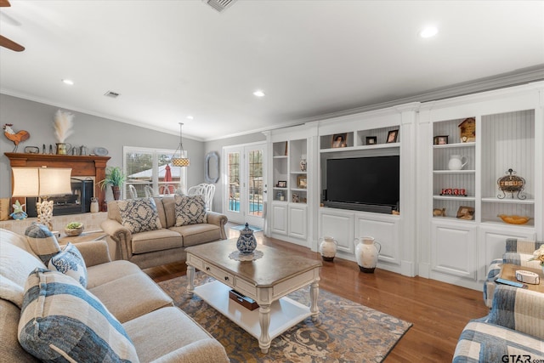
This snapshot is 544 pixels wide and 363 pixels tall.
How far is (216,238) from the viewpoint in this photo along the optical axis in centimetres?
391

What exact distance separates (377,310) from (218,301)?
1.51 metres

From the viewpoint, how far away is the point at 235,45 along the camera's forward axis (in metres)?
2.86

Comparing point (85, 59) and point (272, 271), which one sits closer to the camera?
point (272, 271)

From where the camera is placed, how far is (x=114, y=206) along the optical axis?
3.59 m

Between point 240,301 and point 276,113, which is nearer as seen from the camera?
point 240,301

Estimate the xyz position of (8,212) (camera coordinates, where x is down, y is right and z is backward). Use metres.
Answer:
(0.59, -5.11, -5.06)

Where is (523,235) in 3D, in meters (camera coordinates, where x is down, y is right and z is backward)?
(0.56, 2.58, -2.69)

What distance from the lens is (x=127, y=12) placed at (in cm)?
253

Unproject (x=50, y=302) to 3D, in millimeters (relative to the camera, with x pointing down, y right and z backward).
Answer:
(374, -686, -810)

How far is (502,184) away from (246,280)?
2.99m

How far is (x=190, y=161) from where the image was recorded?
7746mm

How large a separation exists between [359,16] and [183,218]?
11.1 ft

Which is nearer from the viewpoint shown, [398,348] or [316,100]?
[398,348]

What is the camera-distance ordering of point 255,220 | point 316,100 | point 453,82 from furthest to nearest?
1. point 255,220
2. point 316,100
3. point 453,82

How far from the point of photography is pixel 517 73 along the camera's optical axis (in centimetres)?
287

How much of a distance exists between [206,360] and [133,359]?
292 millimetres

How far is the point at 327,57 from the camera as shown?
9.49 feet

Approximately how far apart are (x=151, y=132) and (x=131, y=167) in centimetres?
109

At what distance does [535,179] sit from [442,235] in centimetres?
104

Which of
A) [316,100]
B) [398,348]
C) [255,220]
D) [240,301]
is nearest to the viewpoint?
[398,348]

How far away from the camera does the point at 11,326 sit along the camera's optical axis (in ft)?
2.52

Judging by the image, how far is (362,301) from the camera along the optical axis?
8.79 feet
